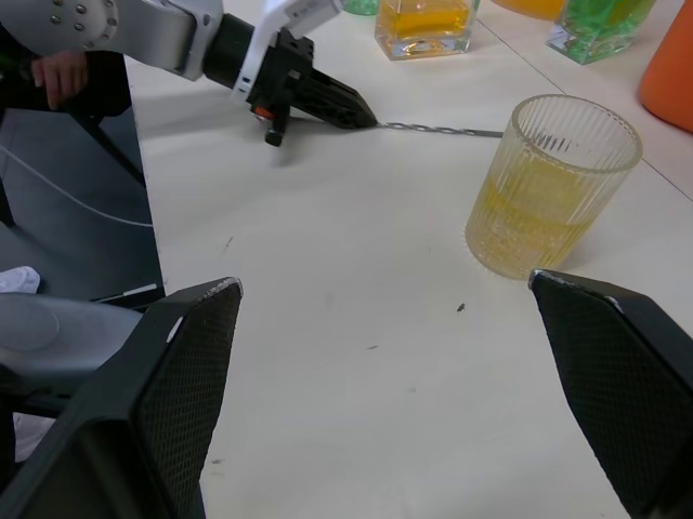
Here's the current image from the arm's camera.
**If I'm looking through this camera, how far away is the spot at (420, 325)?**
That's 0.251 m.

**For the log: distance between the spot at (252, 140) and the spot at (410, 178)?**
approx 0.131 m

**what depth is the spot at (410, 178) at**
I'd say 0.328 m.

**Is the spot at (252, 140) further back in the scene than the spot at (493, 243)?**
yep

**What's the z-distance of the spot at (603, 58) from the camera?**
Approximately 0.474 m.

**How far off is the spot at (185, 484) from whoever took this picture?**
The camera is 0.069 m from the spot at (185, 484).

